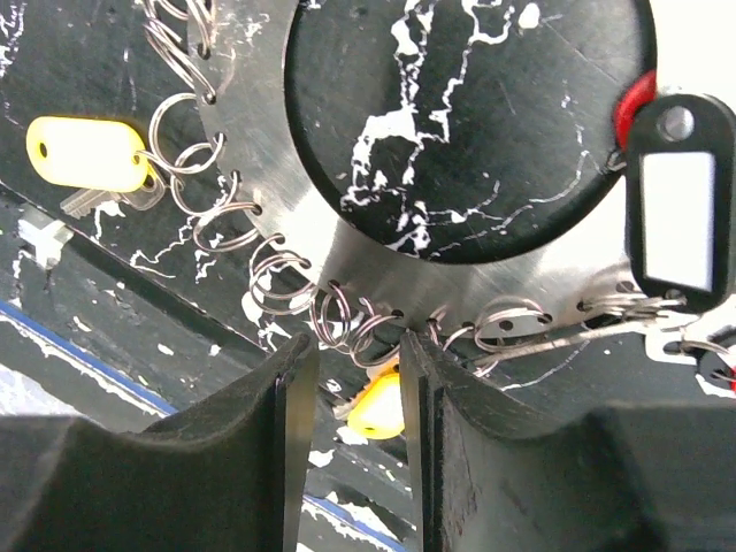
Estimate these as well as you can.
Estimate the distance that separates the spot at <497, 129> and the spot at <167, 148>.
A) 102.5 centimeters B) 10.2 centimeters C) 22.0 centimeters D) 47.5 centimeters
B
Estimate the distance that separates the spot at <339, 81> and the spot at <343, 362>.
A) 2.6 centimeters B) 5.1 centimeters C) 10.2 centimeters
C
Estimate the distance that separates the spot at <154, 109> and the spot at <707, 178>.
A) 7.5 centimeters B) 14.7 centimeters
B
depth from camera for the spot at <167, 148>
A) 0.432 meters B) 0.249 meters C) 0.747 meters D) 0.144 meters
D
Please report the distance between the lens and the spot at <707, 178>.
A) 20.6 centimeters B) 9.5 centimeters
B
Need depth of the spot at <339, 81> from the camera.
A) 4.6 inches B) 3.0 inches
A
